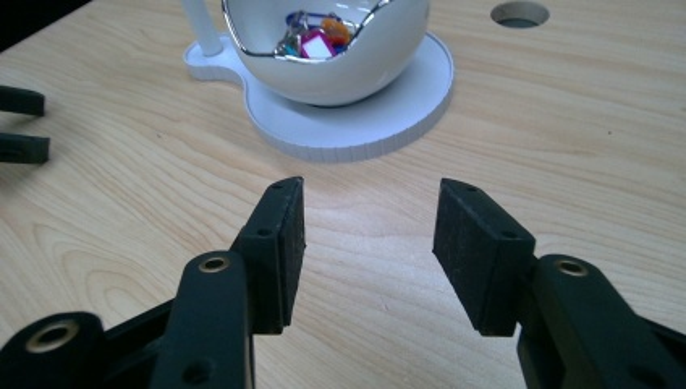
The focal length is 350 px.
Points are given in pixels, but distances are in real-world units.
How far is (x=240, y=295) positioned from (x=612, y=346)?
0.191 feet

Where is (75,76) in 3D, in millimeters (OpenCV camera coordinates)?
(-288, -126, 376)

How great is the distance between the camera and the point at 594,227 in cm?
19.1

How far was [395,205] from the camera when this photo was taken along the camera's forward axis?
219mm

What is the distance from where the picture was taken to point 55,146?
1.014 feet

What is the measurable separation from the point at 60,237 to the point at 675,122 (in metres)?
0.419

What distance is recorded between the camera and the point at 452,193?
0.094 meters

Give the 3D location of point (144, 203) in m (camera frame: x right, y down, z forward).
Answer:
(-0.142, 0.007, 0.252)

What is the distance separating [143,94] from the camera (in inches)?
13.24

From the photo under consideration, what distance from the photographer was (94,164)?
288 millimetres

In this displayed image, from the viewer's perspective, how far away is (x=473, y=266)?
8.3 centimetres

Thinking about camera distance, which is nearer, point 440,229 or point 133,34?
point 440,229

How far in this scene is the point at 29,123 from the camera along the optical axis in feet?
1.106

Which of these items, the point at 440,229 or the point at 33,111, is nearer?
the point at 440,229

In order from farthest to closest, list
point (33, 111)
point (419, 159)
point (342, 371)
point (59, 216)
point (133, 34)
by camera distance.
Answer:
point (133, 34) > point (33, 111) > point (59, 216) > point (419, 159) > point (342, 371)

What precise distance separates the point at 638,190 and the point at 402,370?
0.169m

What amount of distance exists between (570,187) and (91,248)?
0.308 m
